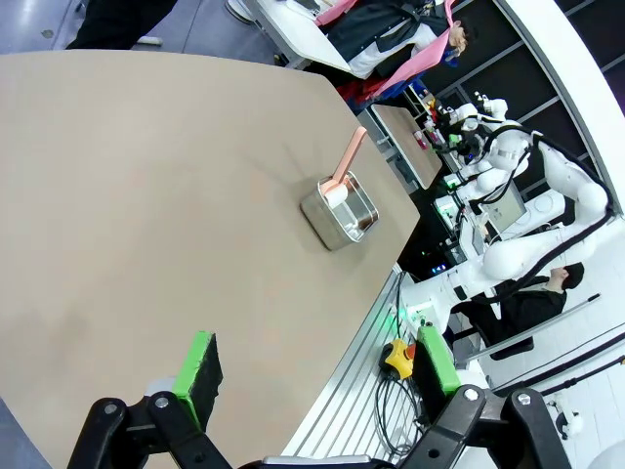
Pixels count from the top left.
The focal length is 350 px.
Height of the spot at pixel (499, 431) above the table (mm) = 286
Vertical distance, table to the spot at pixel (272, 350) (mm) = 0
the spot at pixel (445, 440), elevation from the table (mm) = 277
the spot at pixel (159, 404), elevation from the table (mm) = 210
